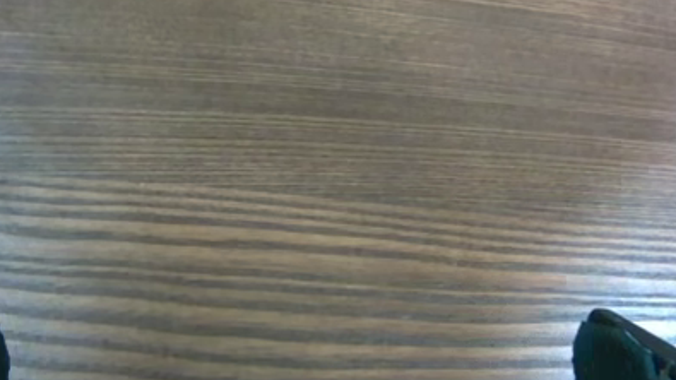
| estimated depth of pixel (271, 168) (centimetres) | 22 |
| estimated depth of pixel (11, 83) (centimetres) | 20 |
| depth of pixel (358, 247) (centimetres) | 22 |
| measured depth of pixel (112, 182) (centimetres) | 20 |
